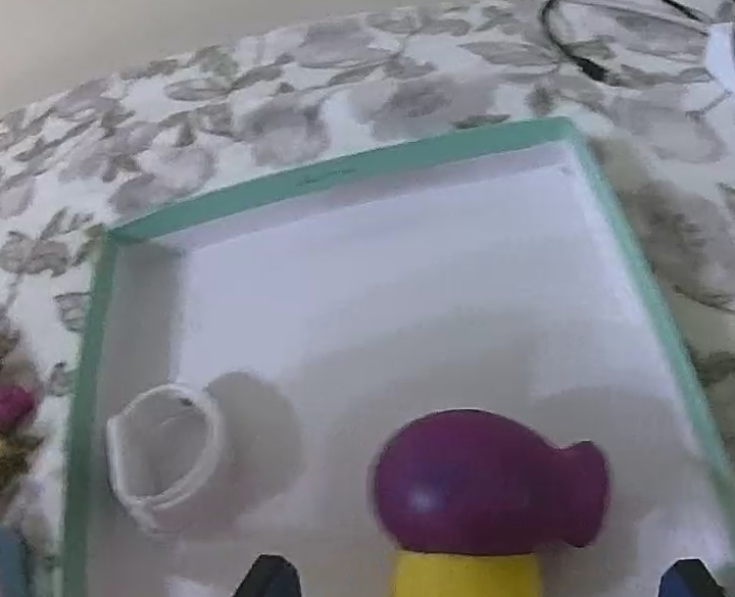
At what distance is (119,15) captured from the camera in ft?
1.530

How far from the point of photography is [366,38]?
1.362 feet

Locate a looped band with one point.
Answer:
(167, 460)

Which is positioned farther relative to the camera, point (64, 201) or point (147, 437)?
point (64, 201)

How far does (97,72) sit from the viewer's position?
50.2cm

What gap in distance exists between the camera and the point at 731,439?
201mm

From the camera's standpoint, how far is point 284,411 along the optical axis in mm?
248

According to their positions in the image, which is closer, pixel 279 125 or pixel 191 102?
pixel 279 125

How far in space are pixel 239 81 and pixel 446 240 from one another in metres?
0.225

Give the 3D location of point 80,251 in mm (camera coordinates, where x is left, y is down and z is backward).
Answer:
(170, -32, -344)

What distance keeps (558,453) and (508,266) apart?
113mm

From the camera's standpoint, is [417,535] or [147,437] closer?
[417,535]

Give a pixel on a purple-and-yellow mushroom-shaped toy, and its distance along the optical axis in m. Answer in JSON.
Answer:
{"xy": [474, 511], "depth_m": 0.151}

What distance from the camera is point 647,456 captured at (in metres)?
0.203

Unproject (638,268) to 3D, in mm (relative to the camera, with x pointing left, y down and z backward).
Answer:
(-104, -14, -229)

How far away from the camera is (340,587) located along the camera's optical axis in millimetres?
200

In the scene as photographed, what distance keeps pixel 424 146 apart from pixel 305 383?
12.1cm

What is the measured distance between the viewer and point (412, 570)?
15.9 centimetres

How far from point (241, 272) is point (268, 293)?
22 millimetres
